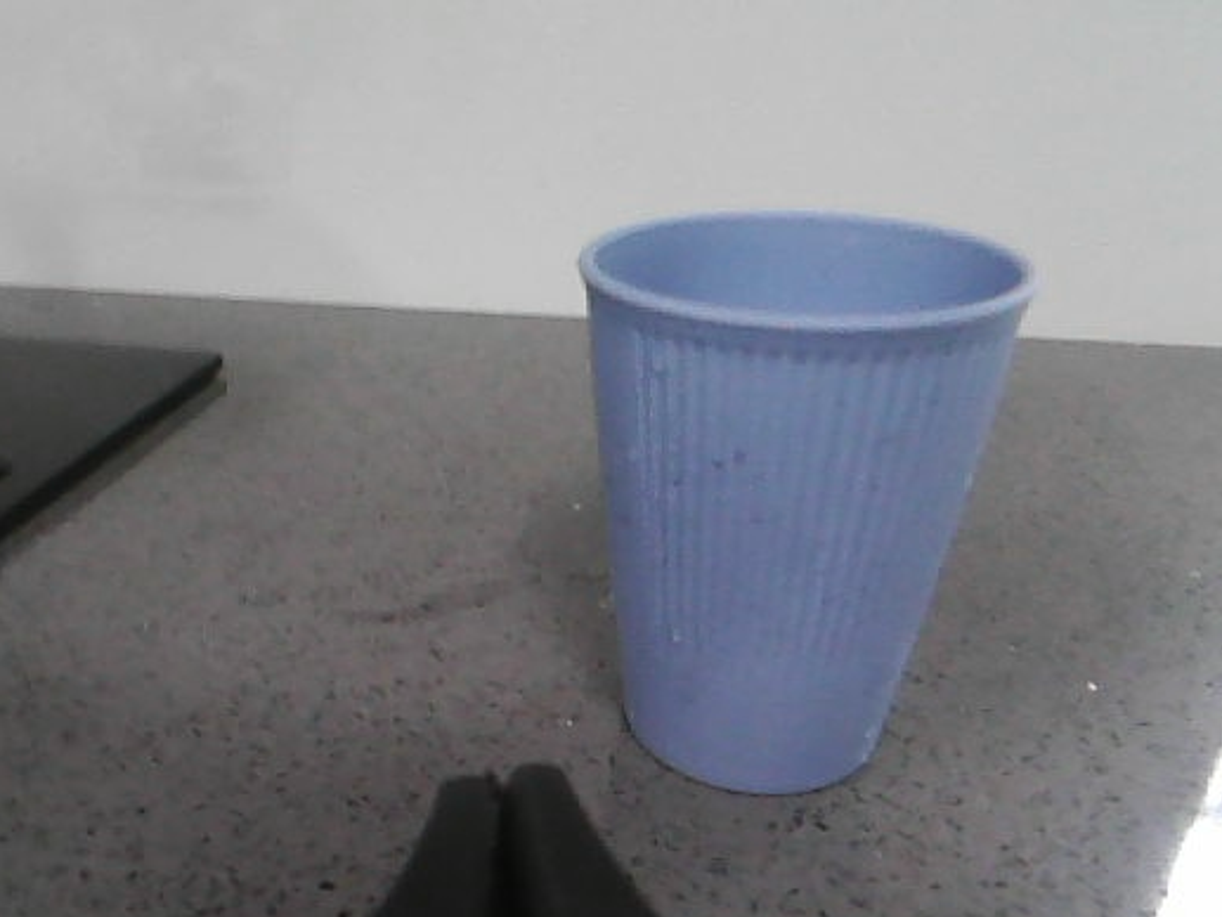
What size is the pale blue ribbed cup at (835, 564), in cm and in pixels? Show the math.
Physical size ≈ 12.2 cm
Edge pixels: (800, 212), (856, 770)
Size in pixels = √((856 - 800)² + (770 - 212)²) = 561 px
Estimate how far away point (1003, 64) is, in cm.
48.0
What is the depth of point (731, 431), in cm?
19.8
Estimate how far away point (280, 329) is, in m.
0.532
